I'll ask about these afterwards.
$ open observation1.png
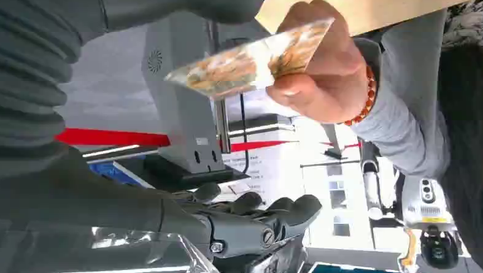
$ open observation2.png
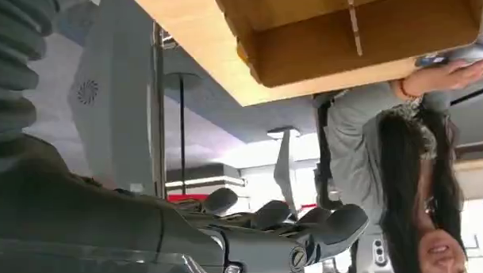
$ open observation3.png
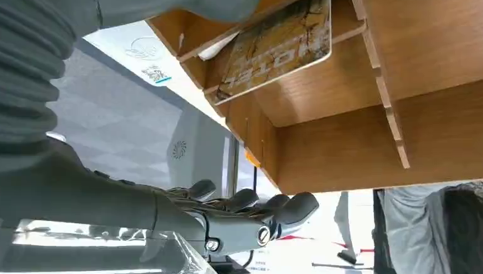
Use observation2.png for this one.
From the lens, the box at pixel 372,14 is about 0.308 m away.
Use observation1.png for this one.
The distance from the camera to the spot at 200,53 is 1.184 m.
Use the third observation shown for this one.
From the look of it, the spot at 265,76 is 0.107 m from the camera.
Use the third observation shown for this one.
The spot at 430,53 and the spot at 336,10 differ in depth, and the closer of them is the spot at 336,10.
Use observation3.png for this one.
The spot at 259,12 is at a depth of 0.128 m.
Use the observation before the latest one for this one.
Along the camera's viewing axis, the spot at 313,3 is 0.316 m out.
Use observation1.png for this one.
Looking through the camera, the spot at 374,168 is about 1.691 m away.
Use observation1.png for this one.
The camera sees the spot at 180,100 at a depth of 1.041 m.
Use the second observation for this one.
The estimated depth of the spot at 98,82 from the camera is 1.248 m.
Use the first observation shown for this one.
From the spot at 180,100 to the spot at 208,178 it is 0.327 m.
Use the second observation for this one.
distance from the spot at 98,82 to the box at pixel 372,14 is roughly 1.131 m
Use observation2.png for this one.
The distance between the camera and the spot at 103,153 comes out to 1.171 m.
